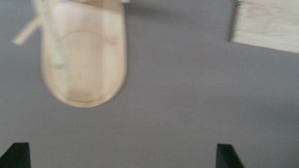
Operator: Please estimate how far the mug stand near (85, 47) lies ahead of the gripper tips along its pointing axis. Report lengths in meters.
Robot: approx. 0.358 m
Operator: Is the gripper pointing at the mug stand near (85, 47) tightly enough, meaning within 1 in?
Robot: nope
